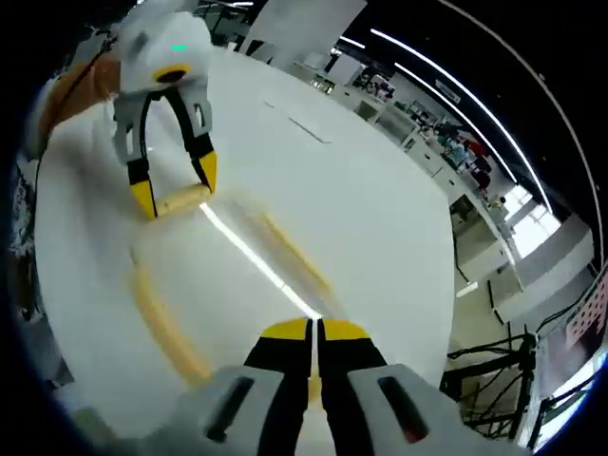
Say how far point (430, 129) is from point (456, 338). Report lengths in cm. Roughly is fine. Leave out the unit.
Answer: 507
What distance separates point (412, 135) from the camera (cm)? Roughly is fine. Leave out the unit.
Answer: 171
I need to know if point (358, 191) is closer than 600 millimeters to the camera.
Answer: yes
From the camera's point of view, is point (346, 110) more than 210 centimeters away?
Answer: no
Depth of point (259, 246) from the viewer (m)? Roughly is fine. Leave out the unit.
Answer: 0.20
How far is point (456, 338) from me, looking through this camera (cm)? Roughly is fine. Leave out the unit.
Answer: 151
